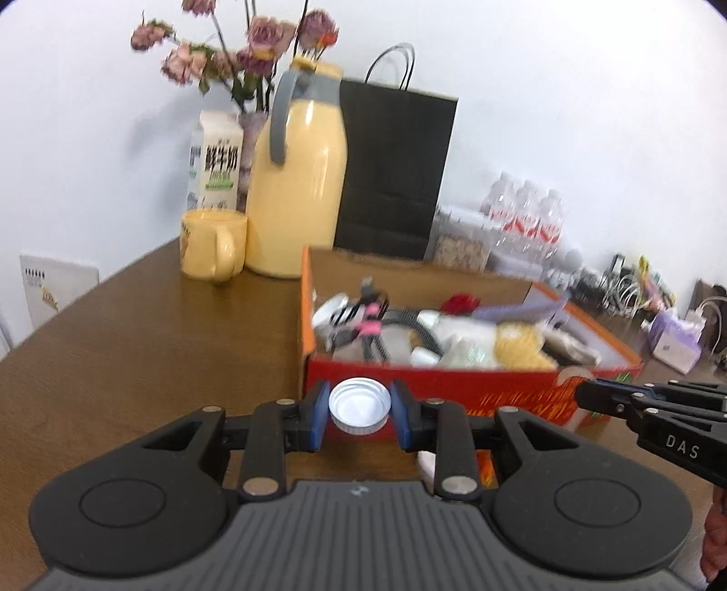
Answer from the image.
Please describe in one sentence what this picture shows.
A black two-fingered gripper is positioned over a brown tabletop bearing an open box of assorted items, with a pitcher, a mug, a carton, flowers, a black bag and plastic bottles behind and beside it.
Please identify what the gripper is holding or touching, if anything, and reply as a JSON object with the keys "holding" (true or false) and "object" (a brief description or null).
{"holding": true, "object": "small round white object"}
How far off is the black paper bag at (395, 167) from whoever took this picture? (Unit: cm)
About 55.6 cm.
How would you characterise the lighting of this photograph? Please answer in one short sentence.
The scene is brightly and fairly evenly lit.
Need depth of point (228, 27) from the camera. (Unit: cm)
It's 51.1 cm away.
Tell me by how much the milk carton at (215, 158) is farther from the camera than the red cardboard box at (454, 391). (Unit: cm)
That's about 27.0 cm.
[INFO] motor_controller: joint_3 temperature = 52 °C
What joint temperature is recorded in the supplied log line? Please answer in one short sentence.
The recorded temperature of joint 3 is 52 °C.
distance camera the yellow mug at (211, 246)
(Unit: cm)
Somewhere near 39.7 cm.
